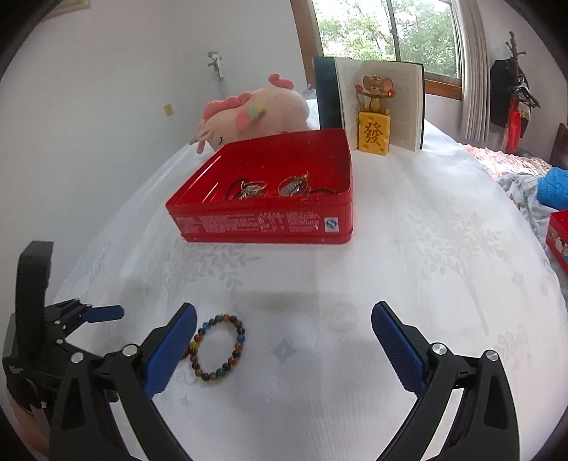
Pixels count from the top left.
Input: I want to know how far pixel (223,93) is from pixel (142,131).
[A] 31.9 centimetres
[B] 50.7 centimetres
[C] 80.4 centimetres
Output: C
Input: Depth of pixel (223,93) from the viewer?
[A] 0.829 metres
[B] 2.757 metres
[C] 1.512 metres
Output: C
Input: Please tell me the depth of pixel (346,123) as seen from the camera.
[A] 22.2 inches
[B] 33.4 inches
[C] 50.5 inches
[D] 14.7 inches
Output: D
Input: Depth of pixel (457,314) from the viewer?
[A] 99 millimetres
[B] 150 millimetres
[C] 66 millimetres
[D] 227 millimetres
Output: B
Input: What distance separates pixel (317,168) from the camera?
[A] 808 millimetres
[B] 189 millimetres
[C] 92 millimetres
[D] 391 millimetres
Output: D
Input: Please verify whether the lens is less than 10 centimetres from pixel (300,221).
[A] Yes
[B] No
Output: B
